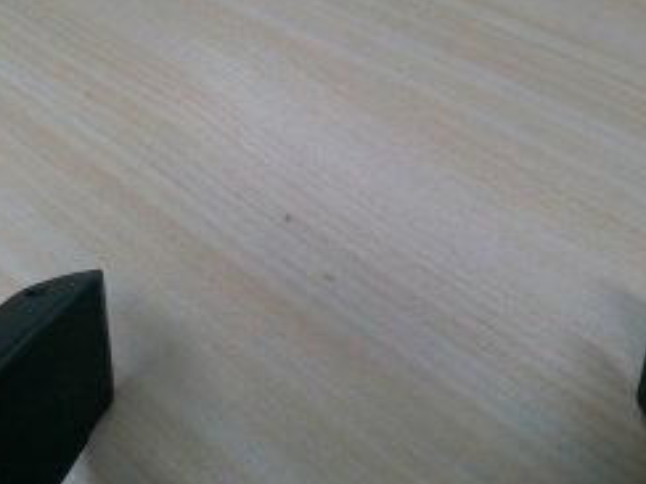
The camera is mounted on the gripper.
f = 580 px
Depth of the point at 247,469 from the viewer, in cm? About 9.5 centimeters
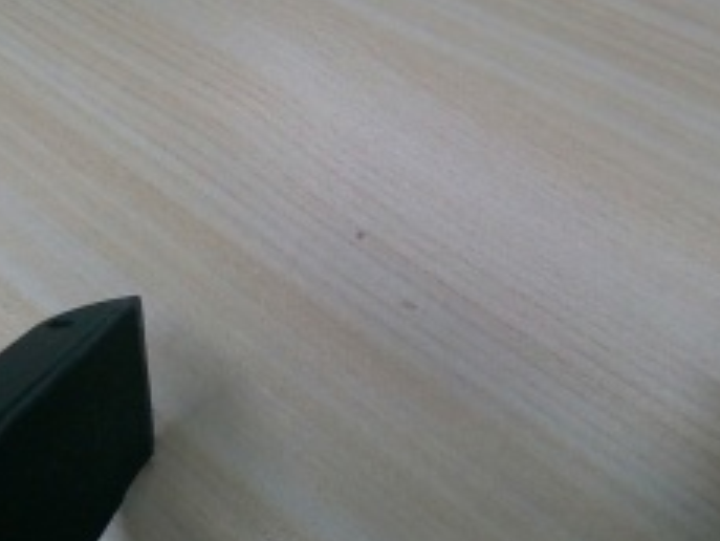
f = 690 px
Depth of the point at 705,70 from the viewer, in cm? About 13.0 centimeters
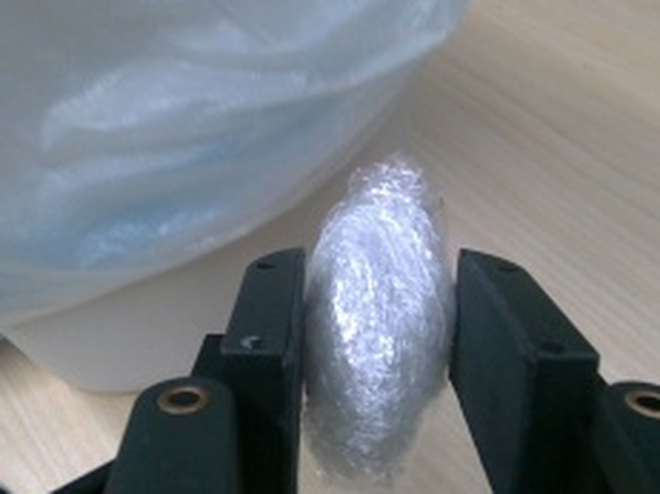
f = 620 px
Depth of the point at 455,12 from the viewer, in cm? About 15.0 centimeters
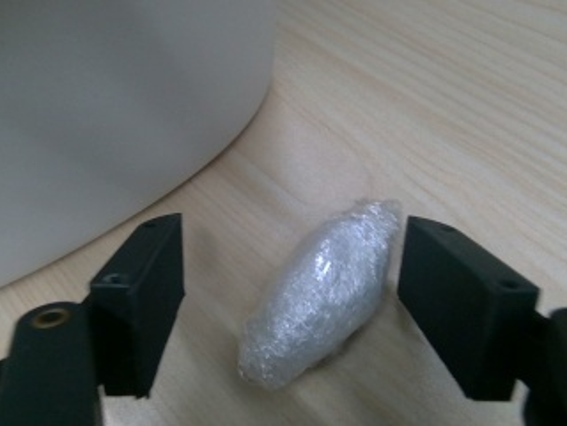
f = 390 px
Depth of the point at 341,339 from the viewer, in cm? About 10.2 centimeters
